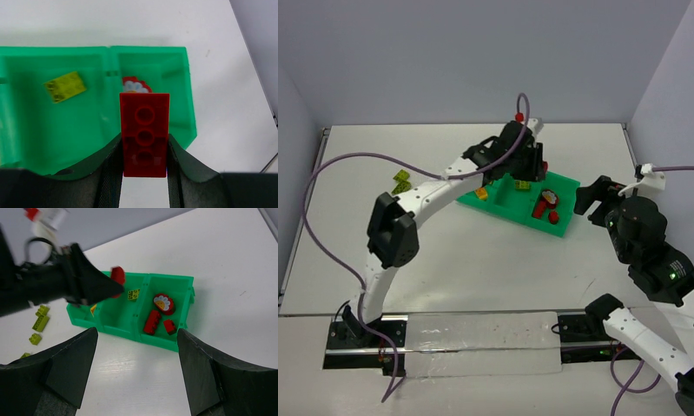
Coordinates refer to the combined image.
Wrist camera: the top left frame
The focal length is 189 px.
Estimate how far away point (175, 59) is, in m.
0.288
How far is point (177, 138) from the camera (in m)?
0.324
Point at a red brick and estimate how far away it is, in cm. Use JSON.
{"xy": [144, 117], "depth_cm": 11.8}
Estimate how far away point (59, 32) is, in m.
0.273
